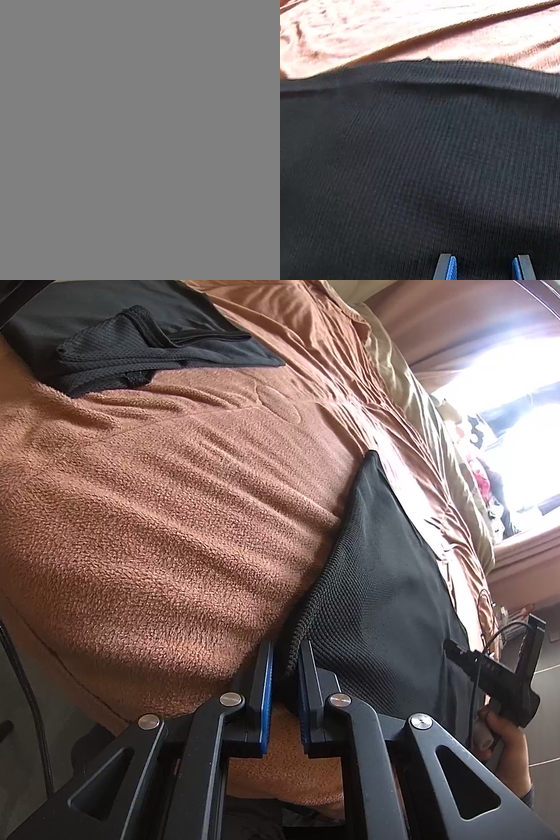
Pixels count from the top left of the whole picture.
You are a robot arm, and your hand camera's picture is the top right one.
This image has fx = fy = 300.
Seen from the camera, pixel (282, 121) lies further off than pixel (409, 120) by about 52 millimeters.
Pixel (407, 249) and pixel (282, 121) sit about 158 millimeters from each other.
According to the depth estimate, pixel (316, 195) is 179 millimeters from the camera.
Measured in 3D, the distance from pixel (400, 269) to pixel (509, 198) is 64 millimeters.
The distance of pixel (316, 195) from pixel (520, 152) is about 123 millimeters.
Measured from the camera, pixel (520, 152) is 151 millimeters away.
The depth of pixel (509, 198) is 139 millimeters.
